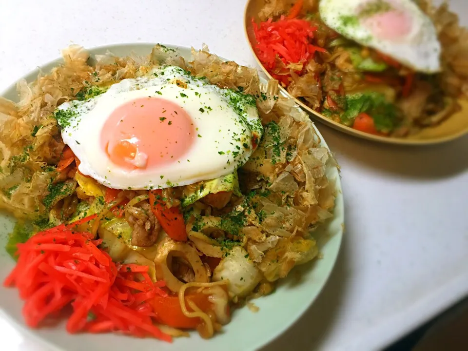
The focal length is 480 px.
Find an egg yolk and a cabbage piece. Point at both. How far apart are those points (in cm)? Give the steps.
Egg yolk: pixel (147, 133), depth ≈ 24.3 cm
Cabbage piece: pixel (287, 256), depth ≈ 23.6 cm
Gap in the image plane ≈ 9.3 cm
Depth gap = 24.3 − 23.6 = 0.7 cm
Total distance = √(gap in the image plane² + depth gap²) = √(9.3² + 0.7²) = 9.3 cm
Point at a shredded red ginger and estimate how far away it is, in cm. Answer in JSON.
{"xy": [84, 284], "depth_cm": 22.2}
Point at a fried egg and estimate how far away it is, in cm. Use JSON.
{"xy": [160, 130], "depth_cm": 24.5}
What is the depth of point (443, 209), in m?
0.287
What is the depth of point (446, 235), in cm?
27.9
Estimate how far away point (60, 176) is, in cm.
26.3
